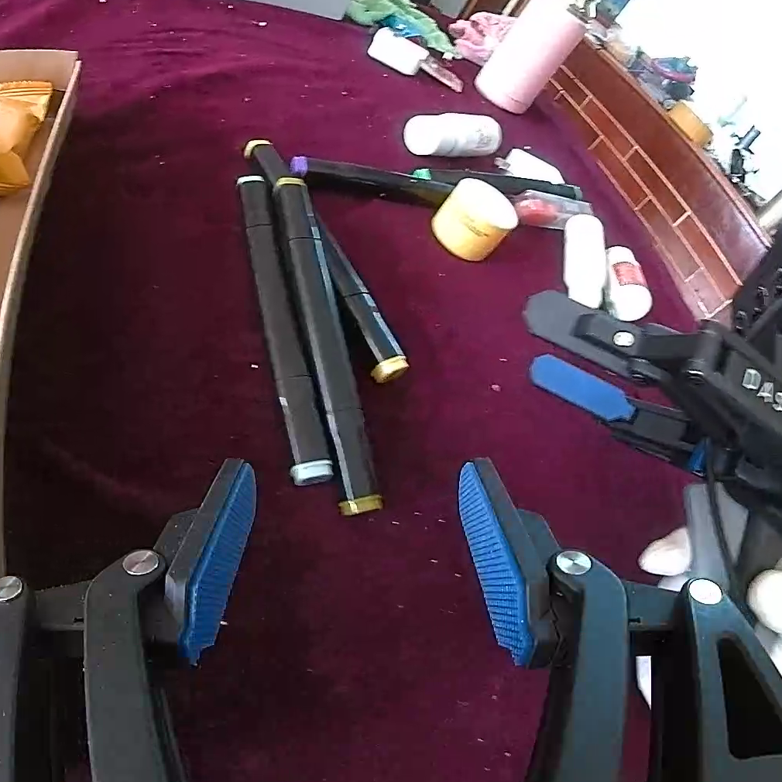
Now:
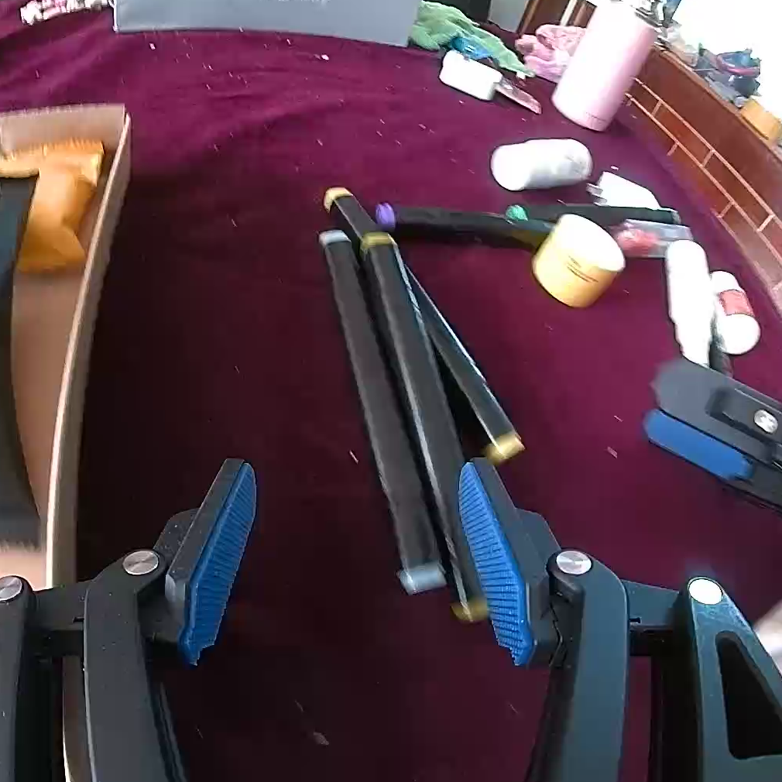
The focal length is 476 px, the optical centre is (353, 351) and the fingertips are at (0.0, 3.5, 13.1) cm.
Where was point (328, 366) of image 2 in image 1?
[235, 288]
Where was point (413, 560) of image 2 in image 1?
[304, 457]
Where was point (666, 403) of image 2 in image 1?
[535, 328]
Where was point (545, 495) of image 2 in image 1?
[429, 413]
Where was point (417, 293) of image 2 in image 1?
[321, 233]
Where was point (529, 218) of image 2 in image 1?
[432, 179]
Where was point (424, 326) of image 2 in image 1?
[325, 262]
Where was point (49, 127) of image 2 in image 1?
[5, 66]
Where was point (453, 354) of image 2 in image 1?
[349, 288]
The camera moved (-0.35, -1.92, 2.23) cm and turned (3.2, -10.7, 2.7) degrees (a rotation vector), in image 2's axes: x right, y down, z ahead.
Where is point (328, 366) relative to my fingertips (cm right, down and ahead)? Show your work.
In image 1: (235, 288)
Lens distortion: small
Without the rotation = (235, 288) rotated by (-3.2, 10.7, -2.7) degrees = (324, 320)
Shift in y = 320 - 366 = -46 px
Pixels from centre = 320 - 351 = -31 px
Depth = (focal length * move down - pixels from centre * move ahead) / shift = (476 * (-1.92) - (-31) * 2.23) / (-46) = (-913.92 - (-69.13)) / (-46) = -844.79 / (-46) = 18.4 cm
Right of the camera = (x - centre x) * depth / focal length = (328 - 353) * 18.4 / 476 = -1.0 cm
Down from the camera = (y - centre y) * depth / focal length = (366 - 351) * 18.4 / 476 = 0.6 cm
Offset = (right, down, depth) - fingertips = (-1.0, 0.6, 18.4) - (0.0, 3.5, 13.1) = (-1.0, -2.9, 5.3) cm
Is that point where the fingertips would close? no
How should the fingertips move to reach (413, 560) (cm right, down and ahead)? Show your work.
In image 1: (304, 457)
Lens distortion: too large to triangulate
Depth: about 13.2 cm
Right of the camera: about 1.8 cm
Down from the camera: about 6.2 cm
Offset = (right, down, depth) - fingertips = (1.8, 6.2, 13.2) - (0.0, 3.5, 13.1) = (1.8, 2.7, 0.1) cm
Is that point where the fingertips would close? no
